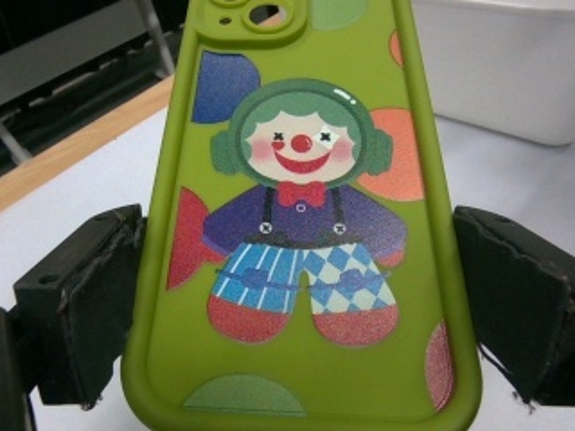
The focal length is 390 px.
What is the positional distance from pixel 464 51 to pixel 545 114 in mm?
69

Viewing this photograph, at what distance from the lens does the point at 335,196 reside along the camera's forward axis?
0.304 feet

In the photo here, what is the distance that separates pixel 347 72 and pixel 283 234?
0.05m

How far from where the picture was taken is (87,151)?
0.41 metres

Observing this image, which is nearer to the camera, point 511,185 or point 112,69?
point 511,185

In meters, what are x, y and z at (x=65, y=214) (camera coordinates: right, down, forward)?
(-0.188, -0.001, 0.317)

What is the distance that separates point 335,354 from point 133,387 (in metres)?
0.04

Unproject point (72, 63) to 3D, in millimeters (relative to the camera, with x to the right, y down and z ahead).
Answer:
(-878, -622, 1528)

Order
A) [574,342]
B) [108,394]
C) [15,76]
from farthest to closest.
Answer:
[15,76]
[108,394]
[574,342]

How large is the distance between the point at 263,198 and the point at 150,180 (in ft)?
0.88

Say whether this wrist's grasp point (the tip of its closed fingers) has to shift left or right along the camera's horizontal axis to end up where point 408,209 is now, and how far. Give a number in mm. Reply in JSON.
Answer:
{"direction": "right", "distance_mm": 27}

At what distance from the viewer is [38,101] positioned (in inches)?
74.16

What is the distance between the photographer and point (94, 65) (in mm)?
1967

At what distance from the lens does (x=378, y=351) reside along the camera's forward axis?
80 millimetres

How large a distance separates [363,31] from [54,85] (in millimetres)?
2218

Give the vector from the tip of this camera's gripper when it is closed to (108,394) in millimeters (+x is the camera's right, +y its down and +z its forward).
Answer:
(-99, 91, 93)

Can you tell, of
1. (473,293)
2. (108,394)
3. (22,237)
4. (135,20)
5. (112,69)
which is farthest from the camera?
(112,69)

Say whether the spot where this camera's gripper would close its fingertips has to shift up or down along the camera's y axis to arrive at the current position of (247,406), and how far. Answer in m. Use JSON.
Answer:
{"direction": "down", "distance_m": 0.029}

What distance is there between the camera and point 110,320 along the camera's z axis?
71 millimetres

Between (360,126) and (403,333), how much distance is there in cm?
5.1

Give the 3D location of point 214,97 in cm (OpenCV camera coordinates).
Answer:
(-2.0, -3.2, 10.5)

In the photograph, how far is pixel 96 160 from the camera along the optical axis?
366 mm

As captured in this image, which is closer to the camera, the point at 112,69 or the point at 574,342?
the point at 574,342

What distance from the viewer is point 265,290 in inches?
3.26

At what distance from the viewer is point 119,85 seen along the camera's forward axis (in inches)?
74.87

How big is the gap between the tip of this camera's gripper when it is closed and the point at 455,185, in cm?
20.5
